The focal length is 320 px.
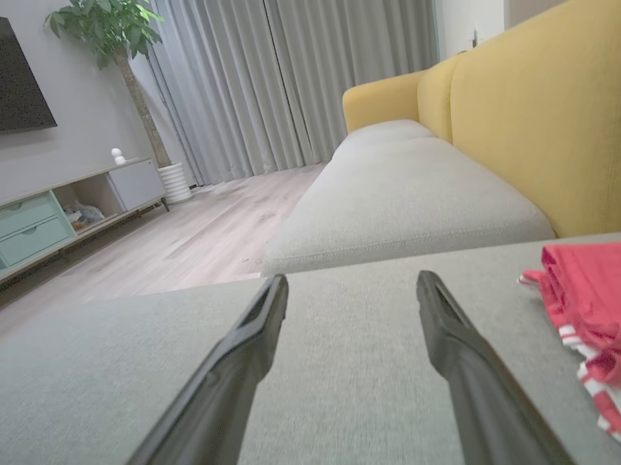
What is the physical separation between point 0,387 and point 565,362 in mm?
552

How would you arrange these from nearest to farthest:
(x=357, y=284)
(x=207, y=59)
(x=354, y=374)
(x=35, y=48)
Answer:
(x=354, y=374) → (x=357, y=284) → (x=35, y=48) → (x=207, y=59)

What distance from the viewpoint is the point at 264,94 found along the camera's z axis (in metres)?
3.59

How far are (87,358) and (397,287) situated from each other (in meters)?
0.35

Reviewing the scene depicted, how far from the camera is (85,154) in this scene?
2742mm

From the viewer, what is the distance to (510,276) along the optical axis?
0.30 metres

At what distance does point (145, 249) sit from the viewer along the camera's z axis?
2134mm

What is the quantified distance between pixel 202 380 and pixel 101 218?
2926 millimetres

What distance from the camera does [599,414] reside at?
15.3cm

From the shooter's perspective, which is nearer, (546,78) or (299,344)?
(299,344)

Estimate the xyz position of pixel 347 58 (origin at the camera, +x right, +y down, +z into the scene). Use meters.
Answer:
(0.375, -1.752, 3.317)

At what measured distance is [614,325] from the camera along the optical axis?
5.88 inches

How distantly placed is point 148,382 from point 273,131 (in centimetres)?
364.8

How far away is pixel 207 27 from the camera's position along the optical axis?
3451 mm

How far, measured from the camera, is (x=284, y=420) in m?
0.21

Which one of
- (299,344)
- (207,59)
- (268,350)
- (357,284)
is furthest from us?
(207,59)

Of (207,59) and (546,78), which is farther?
(207,59)

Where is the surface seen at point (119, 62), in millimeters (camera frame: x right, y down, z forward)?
(-1645, -1466, 3024)

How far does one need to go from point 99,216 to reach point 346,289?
2.73 m

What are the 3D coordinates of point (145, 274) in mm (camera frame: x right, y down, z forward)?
(-840, 218, 1722)

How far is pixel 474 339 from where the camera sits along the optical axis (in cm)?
7.4

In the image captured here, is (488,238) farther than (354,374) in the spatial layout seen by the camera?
Yes

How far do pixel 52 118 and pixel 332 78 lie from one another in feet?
7.82
